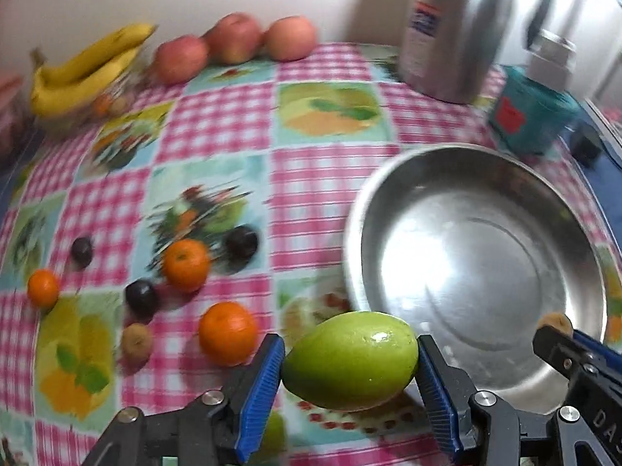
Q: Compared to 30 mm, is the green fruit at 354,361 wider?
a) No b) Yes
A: b
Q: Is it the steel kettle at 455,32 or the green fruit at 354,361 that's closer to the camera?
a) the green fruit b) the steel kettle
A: a
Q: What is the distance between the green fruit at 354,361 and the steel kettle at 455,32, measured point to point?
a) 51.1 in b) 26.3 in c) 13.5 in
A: c
